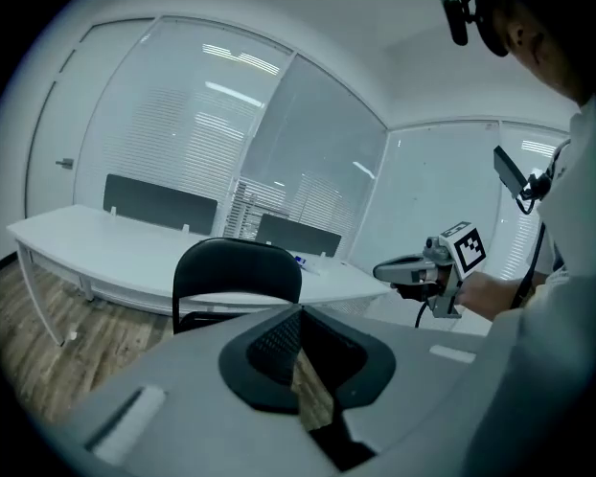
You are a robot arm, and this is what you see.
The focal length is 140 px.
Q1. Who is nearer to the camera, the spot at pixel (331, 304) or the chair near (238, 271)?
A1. the chair near (238, 271)

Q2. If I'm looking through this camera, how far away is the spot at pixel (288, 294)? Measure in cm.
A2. about 54.1 centimeters

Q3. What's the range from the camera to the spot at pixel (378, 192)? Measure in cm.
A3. about 131.4 centimeters

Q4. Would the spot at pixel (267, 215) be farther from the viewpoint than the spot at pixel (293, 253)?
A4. no

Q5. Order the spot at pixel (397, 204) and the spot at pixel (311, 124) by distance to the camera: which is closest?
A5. the spot at pixel (311, 124)

